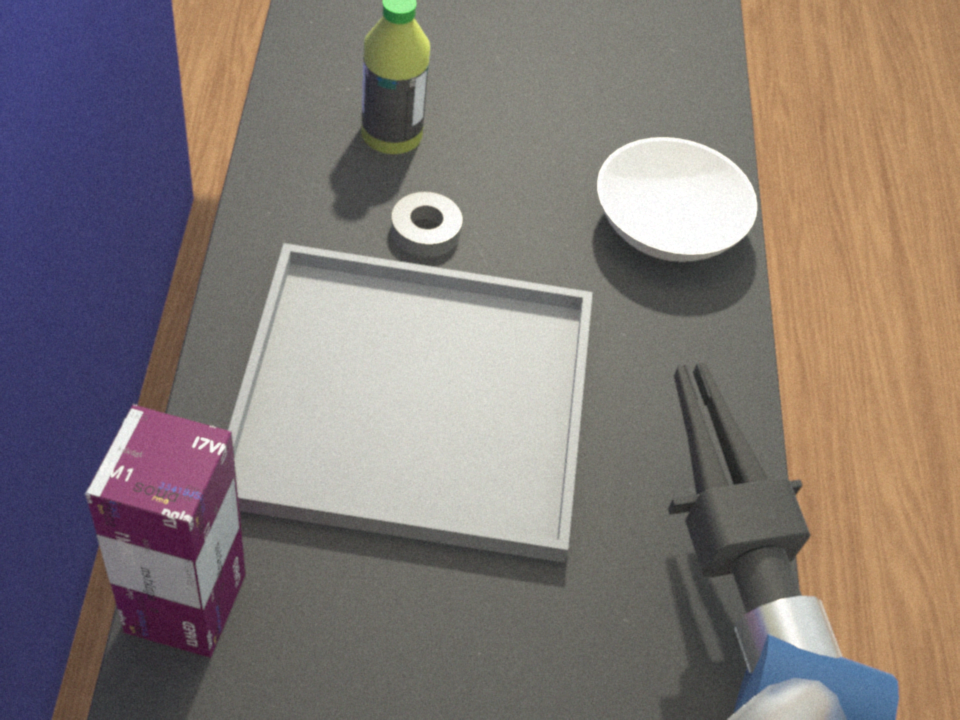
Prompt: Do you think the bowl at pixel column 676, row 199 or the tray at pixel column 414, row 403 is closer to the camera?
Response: tray

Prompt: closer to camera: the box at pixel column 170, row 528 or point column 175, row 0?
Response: box at pixel column 170, row 528

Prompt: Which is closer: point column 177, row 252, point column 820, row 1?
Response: point column 177, row 252

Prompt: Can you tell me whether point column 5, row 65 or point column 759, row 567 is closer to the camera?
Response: point column 759, row 567

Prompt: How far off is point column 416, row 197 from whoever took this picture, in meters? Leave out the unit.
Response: 1.23

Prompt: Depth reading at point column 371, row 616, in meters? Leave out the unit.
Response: 0.99

